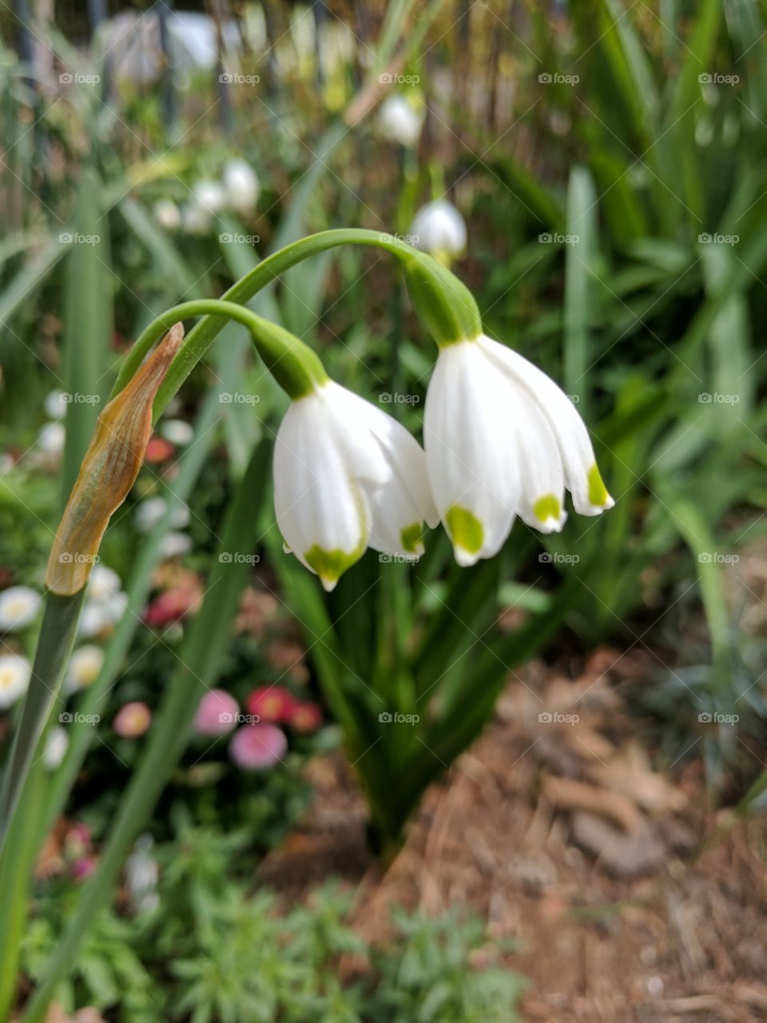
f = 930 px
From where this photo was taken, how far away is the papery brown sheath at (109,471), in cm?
9.8 centimeters.

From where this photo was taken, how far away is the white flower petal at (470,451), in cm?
9.8 centimeters.

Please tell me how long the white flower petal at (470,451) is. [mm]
23 millimeters.

